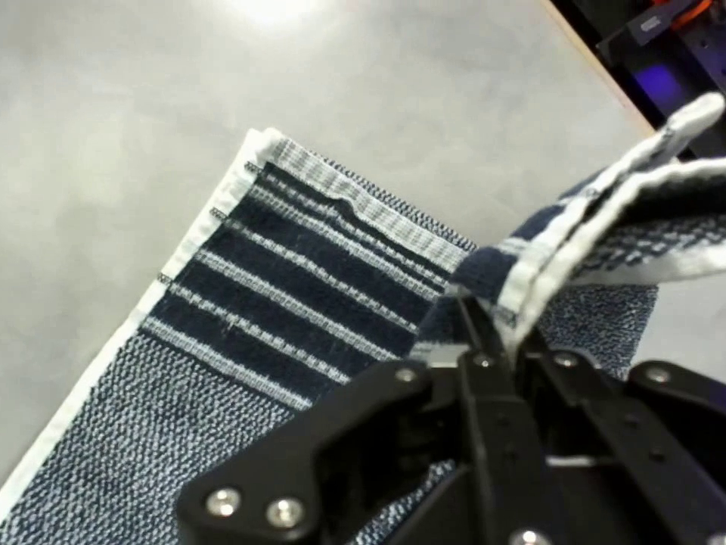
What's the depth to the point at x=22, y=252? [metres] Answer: 0.256
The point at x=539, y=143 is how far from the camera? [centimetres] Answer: 32.7
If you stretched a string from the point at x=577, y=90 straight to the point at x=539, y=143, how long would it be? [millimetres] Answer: 47
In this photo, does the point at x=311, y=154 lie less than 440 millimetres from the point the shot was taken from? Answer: yes
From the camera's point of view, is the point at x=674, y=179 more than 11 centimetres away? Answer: yes
